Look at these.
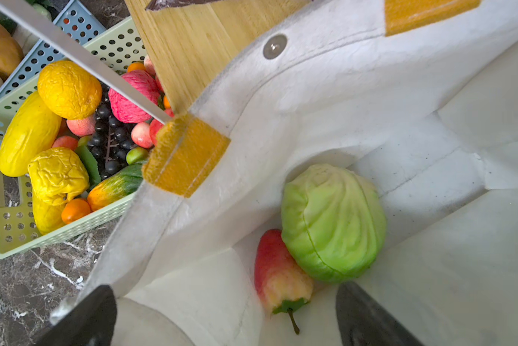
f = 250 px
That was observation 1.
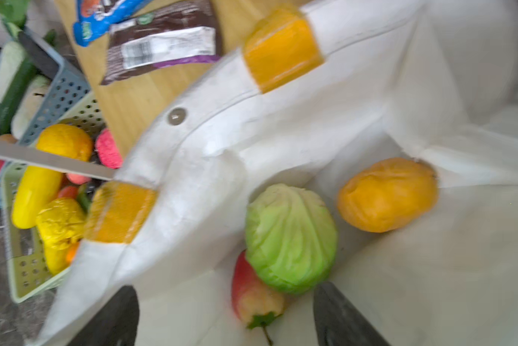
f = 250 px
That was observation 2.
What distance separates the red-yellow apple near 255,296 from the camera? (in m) 0.262 metres, roughly.
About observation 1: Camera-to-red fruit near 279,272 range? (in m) About 0.242 metres from the camera.
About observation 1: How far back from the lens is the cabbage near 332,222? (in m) Depth: 0.202 metres.
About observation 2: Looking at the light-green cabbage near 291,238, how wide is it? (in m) roughly 0.088 metres
